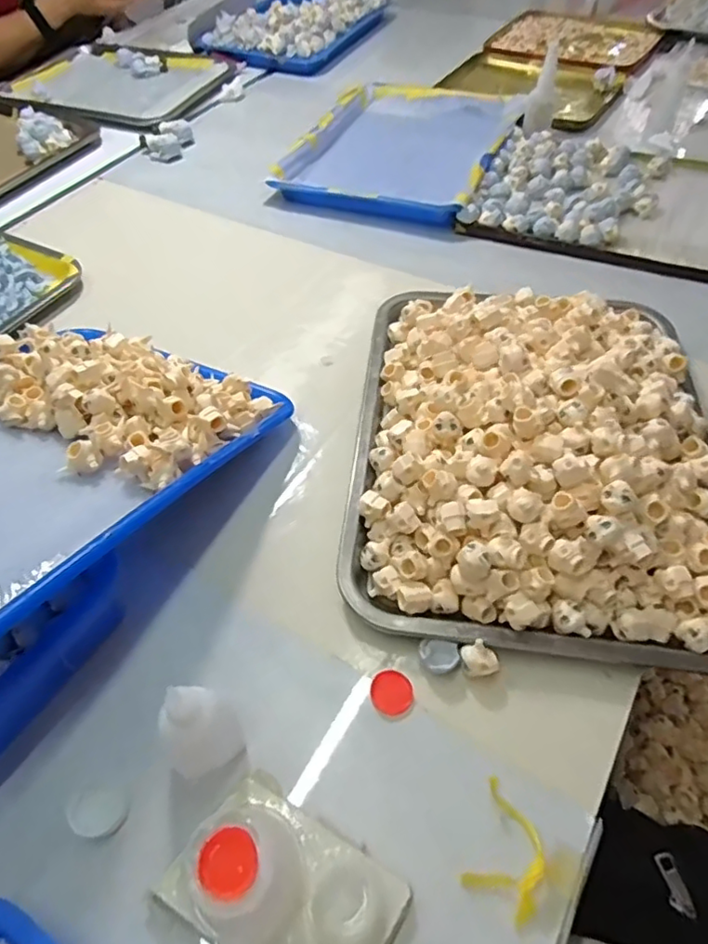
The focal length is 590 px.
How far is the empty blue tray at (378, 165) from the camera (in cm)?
77.0
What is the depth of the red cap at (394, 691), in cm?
35.6
